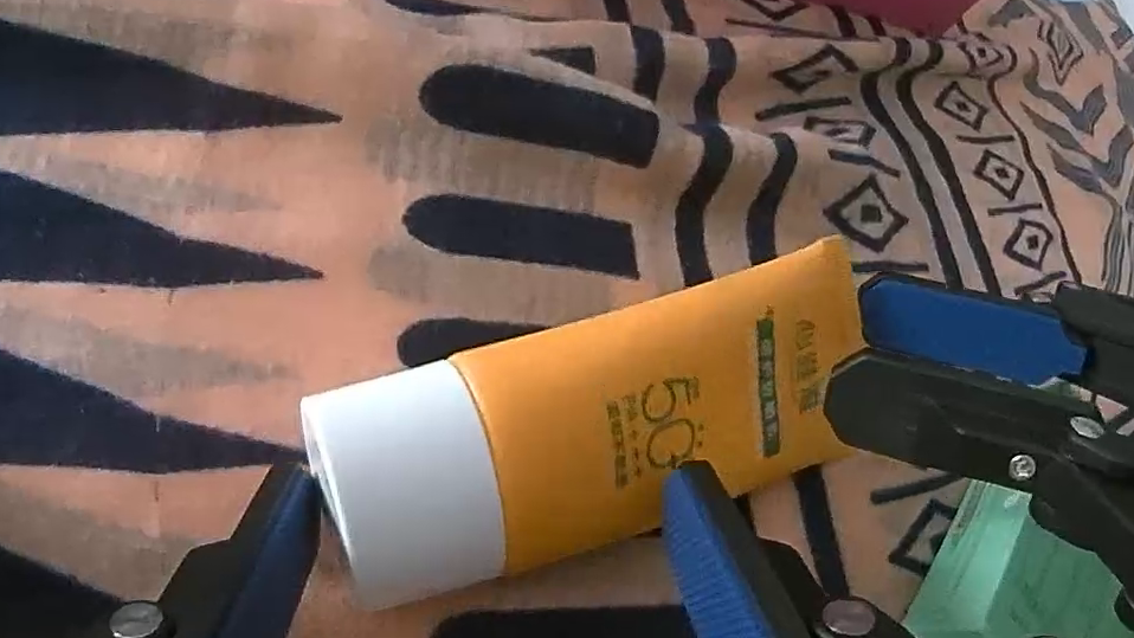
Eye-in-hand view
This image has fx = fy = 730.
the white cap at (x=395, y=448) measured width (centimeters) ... 2.6
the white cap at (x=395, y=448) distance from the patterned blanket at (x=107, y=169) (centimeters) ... 9.1
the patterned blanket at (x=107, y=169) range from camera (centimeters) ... 14.1
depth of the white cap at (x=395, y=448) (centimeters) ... 11.0
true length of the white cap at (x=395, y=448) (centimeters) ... 3.7
